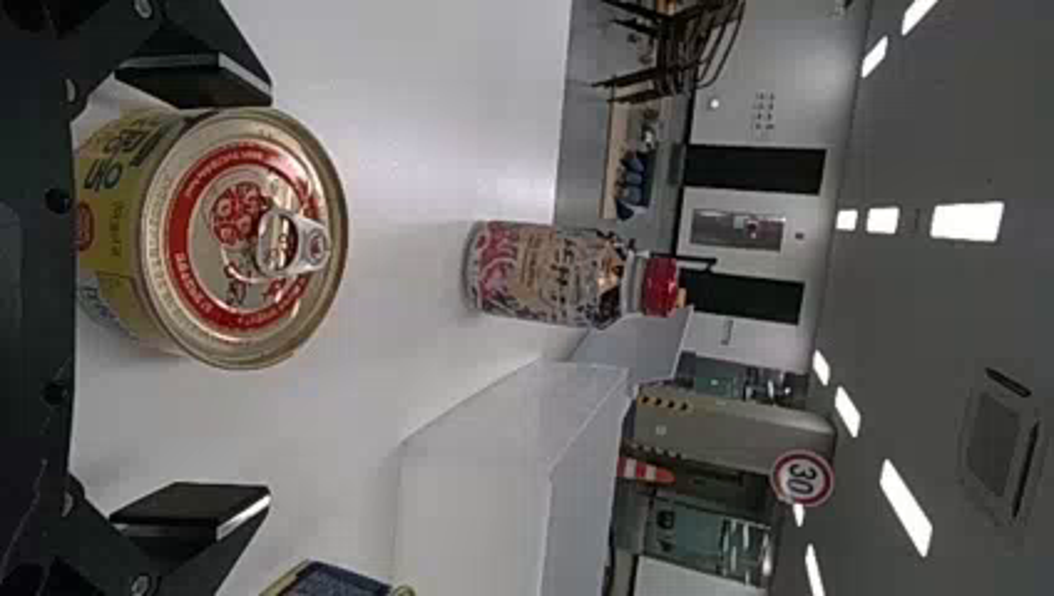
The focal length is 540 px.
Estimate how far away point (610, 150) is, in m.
4.500
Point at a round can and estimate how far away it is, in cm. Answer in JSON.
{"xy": [215, 212], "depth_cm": 14.8}
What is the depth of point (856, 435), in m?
6.120
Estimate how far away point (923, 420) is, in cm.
447.0
